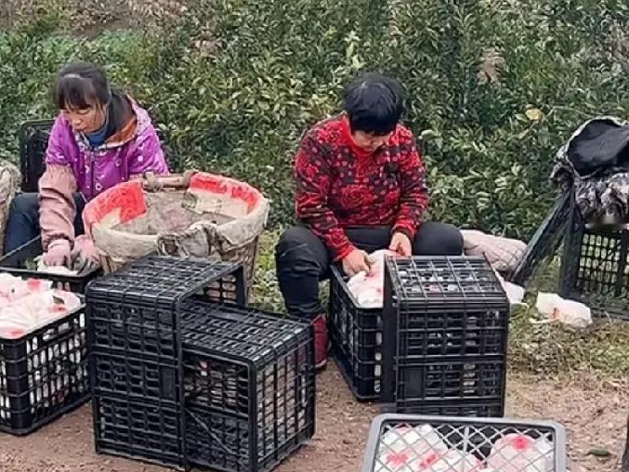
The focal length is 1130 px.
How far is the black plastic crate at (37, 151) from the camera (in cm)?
464.1
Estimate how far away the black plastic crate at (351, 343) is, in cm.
335.5
